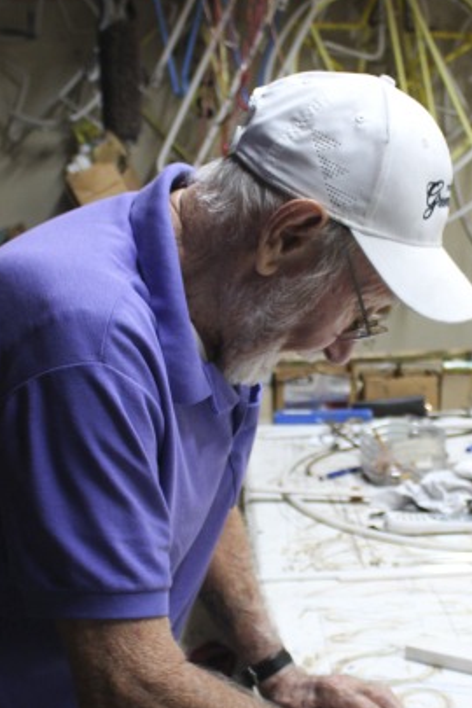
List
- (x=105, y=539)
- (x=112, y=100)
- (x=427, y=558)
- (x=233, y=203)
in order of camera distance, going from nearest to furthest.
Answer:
1. (x=105, y=539)
2. (x=233, y=203)
3. (x=427, y=558)
4. (x=112, y=100)

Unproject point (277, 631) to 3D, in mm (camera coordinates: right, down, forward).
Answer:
(52, 357, 1325)

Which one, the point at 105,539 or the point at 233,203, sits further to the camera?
the point at 233,203

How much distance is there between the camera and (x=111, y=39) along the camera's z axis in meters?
3.03

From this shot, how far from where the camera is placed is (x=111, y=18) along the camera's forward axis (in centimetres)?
302

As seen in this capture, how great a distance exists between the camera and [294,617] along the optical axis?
1.48 meters

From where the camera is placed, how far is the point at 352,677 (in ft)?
4.06

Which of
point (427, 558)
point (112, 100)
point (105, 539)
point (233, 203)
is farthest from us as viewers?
point (112, 100)

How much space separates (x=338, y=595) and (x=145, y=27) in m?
2.48

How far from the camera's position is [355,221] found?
3.12ft

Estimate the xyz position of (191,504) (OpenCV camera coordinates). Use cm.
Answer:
(-4, 15, 102)

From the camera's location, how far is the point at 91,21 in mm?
3527

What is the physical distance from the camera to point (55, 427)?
818 millimetres

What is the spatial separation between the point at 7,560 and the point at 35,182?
286 centimetres

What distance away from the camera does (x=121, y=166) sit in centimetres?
332

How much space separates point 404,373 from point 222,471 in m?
1.86

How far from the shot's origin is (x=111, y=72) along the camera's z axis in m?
3.07

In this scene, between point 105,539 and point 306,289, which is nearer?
point 105,539

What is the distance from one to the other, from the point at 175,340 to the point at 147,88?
275 centimetres

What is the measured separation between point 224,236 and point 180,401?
0.16 metres

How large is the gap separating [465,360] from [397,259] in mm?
2017

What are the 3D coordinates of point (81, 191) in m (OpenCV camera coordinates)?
(-0.46, -0.48, 3.22)

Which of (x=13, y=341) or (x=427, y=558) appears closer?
(x=13, y=341)
